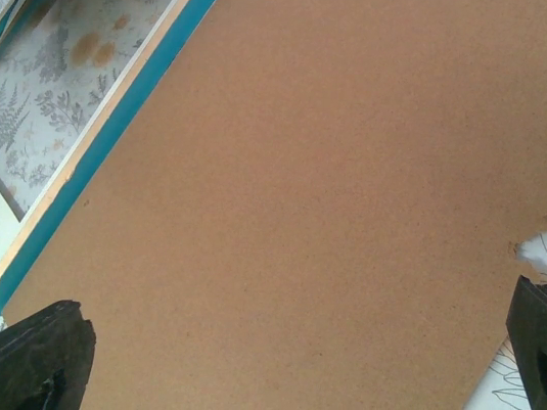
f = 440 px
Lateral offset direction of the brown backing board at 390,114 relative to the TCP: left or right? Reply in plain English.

The brown backing board at 390,114? right.

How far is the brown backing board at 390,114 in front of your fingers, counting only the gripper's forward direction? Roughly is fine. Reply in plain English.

Approx. 17 cm.

